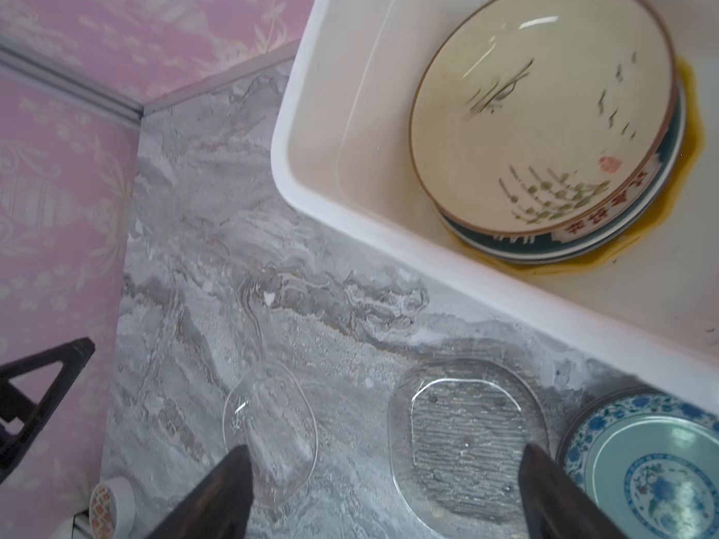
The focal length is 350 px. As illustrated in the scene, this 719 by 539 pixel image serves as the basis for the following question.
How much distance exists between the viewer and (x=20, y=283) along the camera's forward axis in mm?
617

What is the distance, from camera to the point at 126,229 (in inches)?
29.41

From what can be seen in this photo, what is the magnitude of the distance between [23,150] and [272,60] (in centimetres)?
45.5

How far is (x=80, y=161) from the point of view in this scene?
2.249ft

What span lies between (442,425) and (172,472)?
43.5 cm

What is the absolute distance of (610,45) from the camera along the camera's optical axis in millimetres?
228

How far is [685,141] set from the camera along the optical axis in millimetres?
217

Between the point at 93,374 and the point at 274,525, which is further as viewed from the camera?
the point at 93,374

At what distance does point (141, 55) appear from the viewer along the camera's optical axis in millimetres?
588

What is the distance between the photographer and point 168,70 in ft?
2.03

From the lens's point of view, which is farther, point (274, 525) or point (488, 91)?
point (274, 525)

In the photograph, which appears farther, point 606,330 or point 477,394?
point 477,394

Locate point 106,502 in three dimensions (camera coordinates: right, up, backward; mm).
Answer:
(-399, -346, -580)

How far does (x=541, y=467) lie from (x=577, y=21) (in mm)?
287

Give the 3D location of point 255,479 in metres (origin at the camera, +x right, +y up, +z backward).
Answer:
(-0.129, -0.246, -0.447)

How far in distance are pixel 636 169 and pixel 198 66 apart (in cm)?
64.5

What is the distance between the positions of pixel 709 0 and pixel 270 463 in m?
0.56

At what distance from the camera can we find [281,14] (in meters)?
0.47

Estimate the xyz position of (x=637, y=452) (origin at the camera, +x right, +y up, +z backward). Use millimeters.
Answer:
(208, -127, -246)

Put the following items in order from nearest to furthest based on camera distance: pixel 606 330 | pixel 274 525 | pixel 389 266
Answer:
pixel 606 330 < pixel 389 266 < pixel 274 525

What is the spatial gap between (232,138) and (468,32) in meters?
0.39

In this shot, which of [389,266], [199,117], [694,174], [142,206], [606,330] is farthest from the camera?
[142,206]

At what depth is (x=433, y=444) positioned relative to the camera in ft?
1.08
